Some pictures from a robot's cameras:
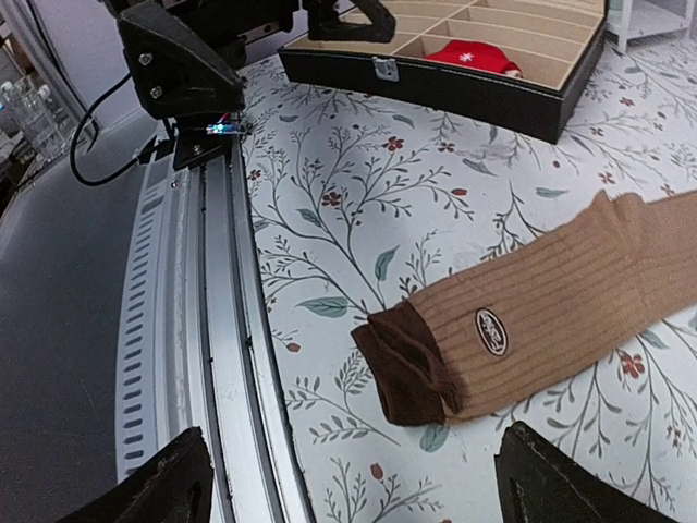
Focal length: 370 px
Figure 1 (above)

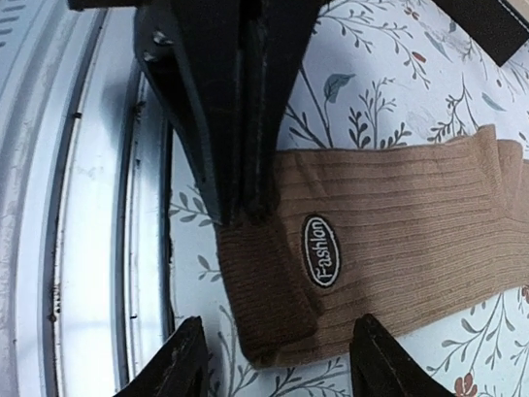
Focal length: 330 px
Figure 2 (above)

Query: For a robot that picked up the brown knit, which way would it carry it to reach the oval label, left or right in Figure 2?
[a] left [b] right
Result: a
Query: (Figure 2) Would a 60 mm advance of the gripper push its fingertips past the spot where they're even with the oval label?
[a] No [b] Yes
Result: b
